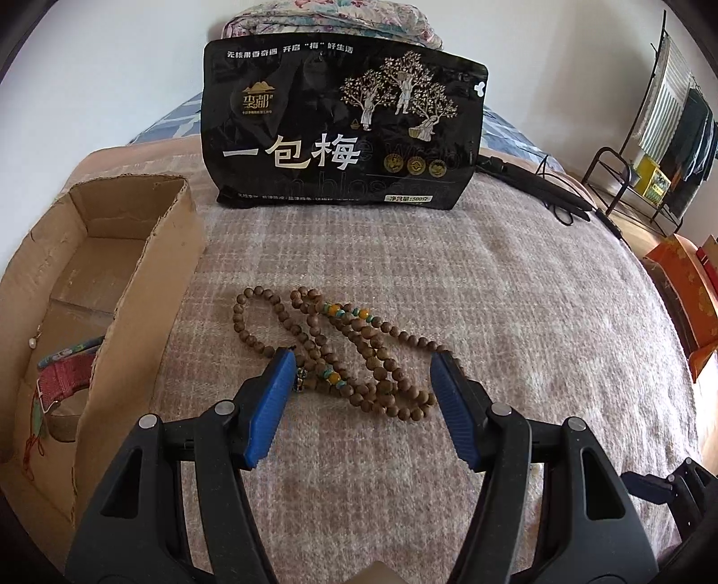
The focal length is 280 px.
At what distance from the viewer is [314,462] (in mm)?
116

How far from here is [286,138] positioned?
0.190 meters

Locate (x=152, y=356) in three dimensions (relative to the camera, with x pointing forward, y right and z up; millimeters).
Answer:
(120, -118, -41)

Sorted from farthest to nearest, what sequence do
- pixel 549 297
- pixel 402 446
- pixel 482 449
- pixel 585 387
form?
pixel 549 297 → pixel 585 387 → pixel 402 446 → pixel 482 449

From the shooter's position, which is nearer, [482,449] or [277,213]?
[482,449]

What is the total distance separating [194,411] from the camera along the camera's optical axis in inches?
4.74

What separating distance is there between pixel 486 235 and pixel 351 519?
0.836 feet

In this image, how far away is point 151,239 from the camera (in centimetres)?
11.0

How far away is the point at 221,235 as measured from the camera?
0.203 metres

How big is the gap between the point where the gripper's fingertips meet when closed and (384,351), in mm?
28

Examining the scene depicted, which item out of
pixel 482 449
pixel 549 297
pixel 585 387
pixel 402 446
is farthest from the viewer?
pixel 549 297

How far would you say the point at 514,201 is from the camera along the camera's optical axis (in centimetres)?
30.3

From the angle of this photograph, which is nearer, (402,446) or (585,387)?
(402,446)

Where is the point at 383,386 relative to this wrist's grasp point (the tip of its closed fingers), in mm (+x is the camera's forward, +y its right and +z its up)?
(11, 13, -21)

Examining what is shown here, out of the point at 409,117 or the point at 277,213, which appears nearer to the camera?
the point at 409,117

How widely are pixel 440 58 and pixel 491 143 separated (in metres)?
0.398

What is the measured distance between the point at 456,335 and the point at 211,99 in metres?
0.252

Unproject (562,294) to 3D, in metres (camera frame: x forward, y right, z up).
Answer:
(0.211, 0.192, -0.010)

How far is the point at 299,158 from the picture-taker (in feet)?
0.664

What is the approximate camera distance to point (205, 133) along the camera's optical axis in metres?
0.171

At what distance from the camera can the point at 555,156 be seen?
1444 mm

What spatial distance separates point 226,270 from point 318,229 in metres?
0.079

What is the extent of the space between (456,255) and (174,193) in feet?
0.736

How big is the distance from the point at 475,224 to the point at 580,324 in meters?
0.144

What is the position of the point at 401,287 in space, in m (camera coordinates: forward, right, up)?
(0.192, 0.029, -0.003)

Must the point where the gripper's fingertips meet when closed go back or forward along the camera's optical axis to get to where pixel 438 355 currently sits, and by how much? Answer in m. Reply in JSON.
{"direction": "back", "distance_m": 0.022}

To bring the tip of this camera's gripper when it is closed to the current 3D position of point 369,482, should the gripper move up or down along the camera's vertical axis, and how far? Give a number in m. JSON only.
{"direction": "down", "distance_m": 0.064}
